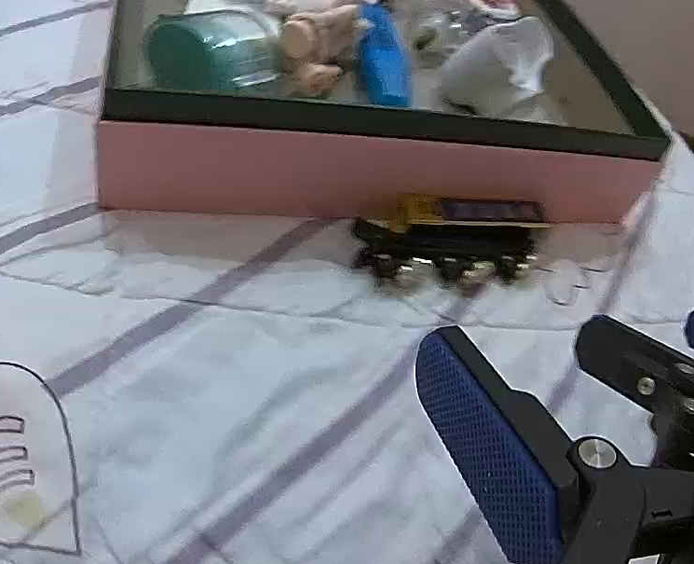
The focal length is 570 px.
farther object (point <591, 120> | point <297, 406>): point <591, 120>
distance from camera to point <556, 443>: 9 centimetres
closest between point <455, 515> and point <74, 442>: point <74, 442>
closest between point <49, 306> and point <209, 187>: point <49, 306>
